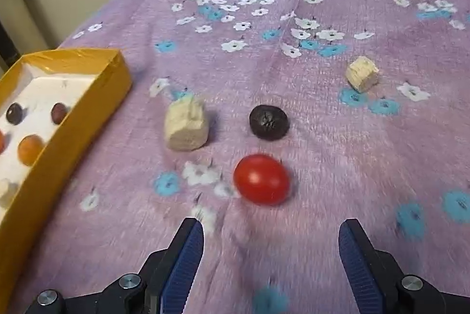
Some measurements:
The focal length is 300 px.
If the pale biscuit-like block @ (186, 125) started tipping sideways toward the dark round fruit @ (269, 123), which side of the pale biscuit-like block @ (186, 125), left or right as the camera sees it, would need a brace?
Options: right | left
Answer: right
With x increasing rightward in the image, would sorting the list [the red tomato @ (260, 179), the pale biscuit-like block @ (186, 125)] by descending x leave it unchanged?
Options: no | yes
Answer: yes
